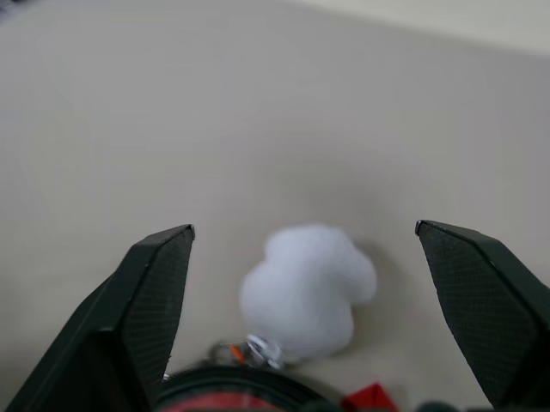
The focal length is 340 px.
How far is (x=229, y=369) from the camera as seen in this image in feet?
0.549

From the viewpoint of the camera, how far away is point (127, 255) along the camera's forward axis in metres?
0.075

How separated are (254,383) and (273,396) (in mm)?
11

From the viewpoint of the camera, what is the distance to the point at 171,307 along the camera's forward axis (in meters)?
0.081

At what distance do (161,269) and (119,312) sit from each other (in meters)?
0.016

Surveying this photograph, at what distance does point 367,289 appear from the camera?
6.46 inches

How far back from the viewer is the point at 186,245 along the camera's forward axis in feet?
0.318

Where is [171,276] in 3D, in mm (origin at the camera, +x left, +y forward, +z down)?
(24, 82, 17)

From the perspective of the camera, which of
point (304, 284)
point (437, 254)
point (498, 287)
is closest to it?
point (498, 287)

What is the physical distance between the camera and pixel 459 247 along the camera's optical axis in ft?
0.272

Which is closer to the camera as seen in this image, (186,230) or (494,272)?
(494,272)

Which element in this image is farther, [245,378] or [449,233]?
[245,378]

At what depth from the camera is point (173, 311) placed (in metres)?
0.082

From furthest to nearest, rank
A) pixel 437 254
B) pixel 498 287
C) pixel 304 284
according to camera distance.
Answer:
pixel 304 284 → pixel 437 254 → pixel 498 287

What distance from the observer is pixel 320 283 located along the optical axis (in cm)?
15.5

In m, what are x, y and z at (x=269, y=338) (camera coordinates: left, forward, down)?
(0.001, 0.167, 0.065)

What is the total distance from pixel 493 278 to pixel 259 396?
0.126 m

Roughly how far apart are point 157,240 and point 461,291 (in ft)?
0.242

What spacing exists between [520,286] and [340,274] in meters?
0.095

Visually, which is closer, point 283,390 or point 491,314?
point 491,314

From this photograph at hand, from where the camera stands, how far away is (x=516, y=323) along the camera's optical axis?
6.3 centimetres

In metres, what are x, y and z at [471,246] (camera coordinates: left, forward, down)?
(-0.046, 0.078, 0.009)

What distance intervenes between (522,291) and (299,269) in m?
0.100
